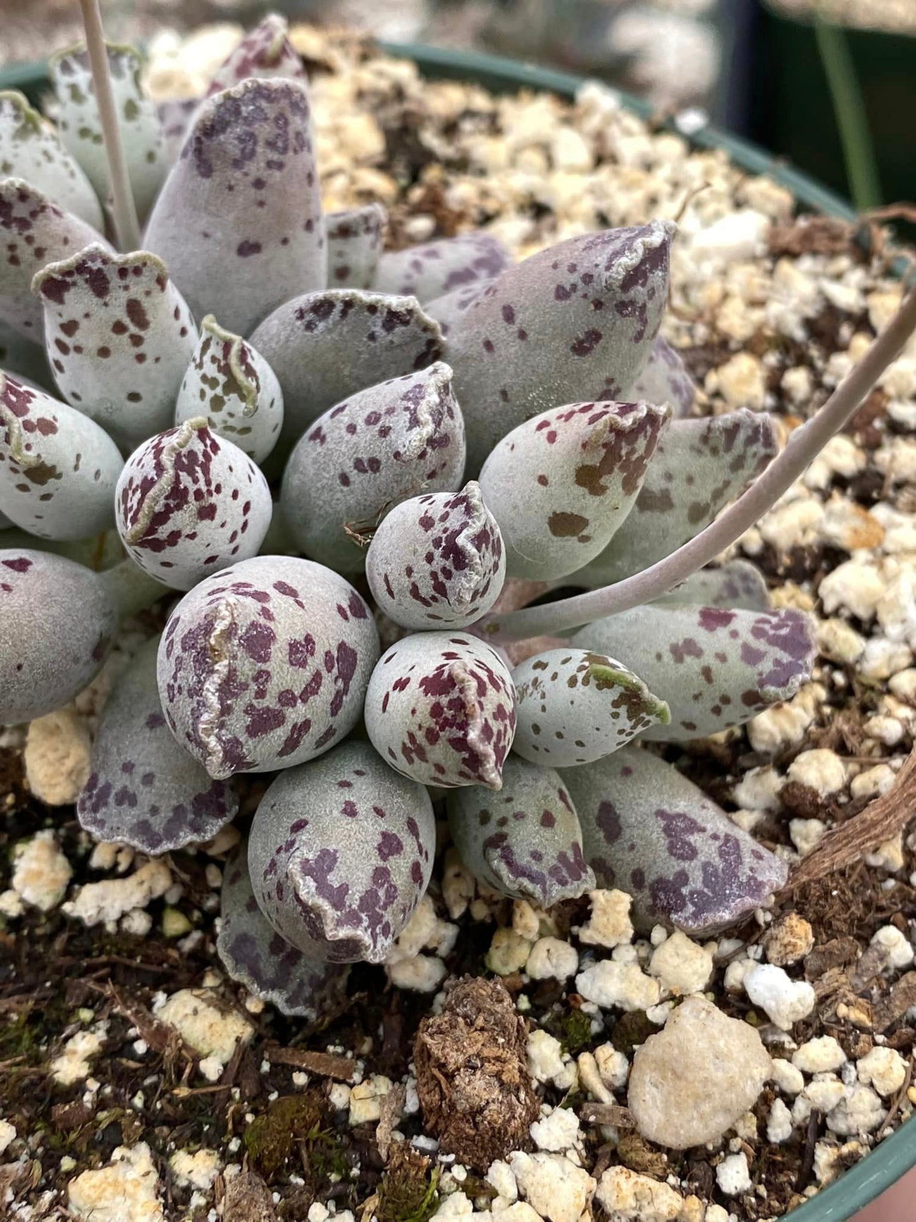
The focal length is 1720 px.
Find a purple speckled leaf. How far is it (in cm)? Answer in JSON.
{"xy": [245, 207], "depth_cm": 15.5}
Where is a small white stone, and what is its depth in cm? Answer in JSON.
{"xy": [618, 985], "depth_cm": 15.4}
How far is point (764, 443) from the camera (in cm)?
15.8
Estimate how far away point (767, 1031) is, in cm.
15.5
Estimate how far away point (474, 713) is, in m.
0.133
